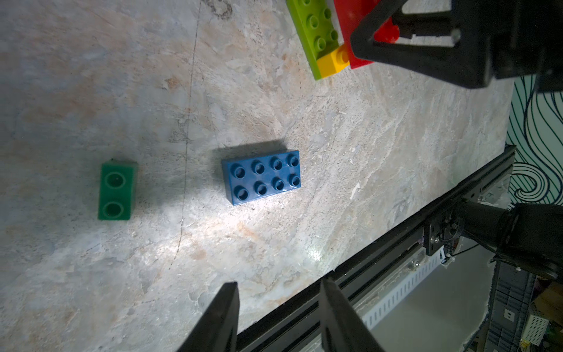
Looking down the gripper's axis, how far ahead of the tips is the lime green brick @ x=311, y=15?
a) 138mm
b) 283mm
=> a) 138mm
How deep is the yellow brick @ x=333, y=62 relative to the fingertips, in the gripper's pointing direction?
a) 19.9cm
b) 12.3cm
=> b) 12.3cm
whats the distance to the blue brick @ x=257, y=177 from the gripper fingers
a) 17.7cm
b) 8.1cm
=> b) 8.1cm
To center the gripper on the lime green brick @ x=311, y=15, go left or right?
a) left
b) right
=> b) right
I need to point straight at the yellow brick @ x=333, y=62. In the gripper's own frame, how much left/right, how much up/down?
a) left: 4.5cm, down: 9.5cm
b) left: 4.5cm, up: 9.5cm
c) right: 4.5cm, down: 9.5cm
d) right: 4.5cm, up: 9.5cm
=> d) right: 4.5cm, up: 9.5cm
